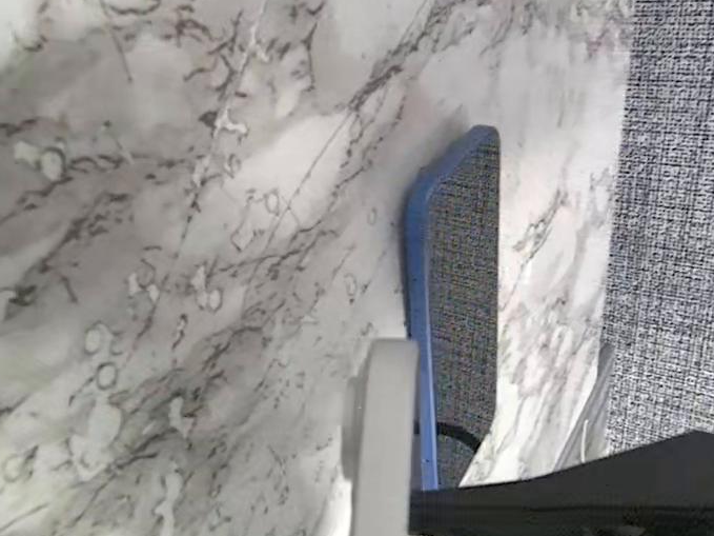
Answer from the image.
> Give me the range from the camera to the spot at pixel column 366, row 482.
The spot at pixel column 366, row 482 has a depth from the camera of 9.5 centimetres.
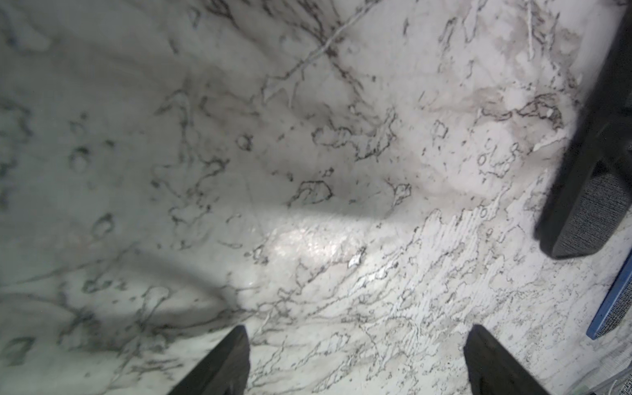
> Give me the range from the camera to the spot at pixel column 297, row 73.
The spot at pixel column 297, row 73 has a depth from the camera of 8.2 centimetres.
